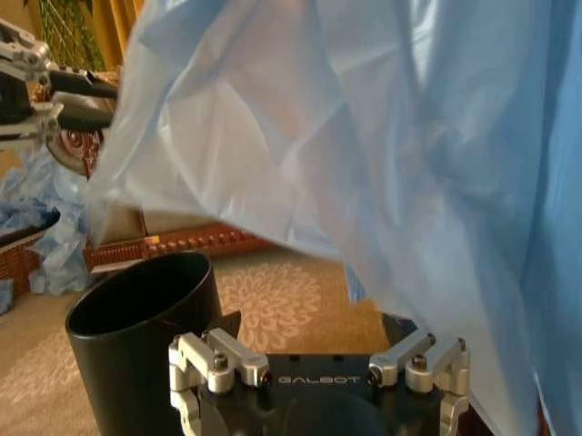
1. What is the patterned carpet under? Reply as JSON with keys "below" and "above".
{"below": "patterned carpet", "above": "black bin"}
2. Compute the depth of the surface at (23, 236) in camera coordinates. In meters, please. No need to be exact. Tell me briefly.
Close to 1.33 m.
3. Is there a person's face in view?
No, none is visible.
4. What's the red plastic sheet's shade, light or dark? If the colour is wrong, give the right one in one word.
Blue
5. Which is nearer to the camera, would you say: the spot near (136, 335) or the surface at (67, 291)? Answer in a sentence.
I'd say the spot near (136, 335).
